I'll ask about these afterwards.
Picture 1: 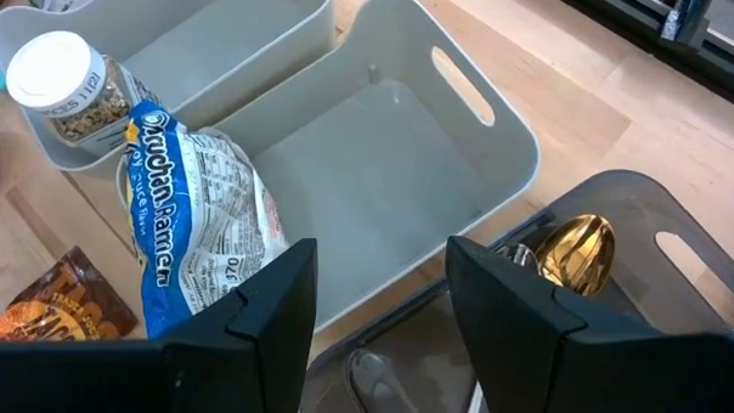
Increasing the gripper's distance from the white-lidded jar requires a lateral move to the right.
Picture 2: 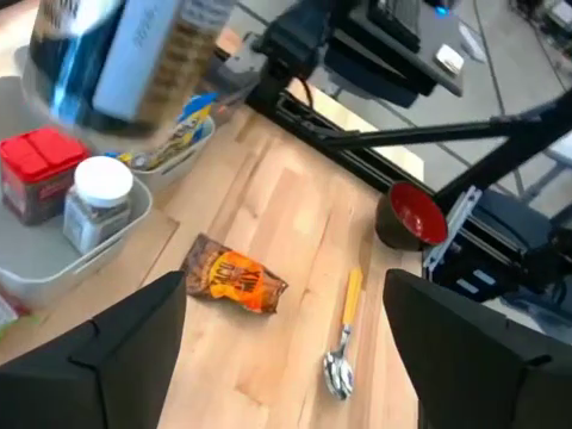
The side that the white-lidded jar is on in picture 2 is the left.
